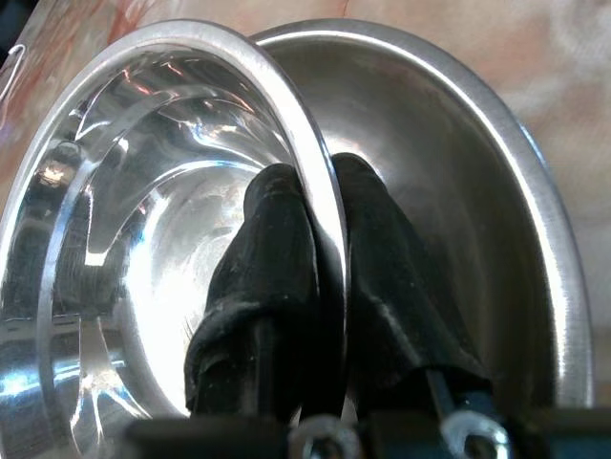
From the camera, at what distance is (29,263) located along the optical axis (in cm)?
14.7

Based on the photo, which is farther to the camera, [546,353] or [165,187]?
[165,187]

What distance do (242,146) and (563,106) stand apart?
9.5 centimetres

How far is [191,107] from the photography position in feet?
0.41

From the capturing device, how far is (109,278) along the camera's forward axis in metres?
0.16

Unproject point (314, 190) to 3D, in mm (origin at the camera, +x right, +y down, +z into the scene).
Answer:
(2, -6, 66)

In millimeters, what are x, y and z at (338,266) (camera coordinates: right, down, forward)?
(5, 7, 62)

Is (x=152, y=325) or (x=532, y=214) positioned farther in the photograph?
(x=152, y=325)

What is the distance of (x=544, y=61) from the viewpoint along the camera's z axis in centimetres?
11.4

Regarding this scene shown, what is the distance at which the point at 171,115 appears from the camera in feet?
0.43

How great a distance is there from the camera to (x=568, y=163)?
0.10 m

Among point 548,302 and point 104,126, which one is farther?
point 104,126

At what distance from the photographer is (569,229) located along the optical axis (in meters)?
0.08

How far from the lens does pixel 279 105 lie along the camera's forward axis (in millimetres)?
74

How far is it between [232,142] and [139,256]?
0.211 ft

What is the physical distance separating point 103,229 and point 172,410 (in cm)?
7.5

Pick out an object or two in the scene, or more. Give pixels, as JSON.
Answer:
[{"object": "plate", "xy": [459, 154]}]

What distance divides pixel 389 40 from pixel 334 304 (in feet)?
0.26
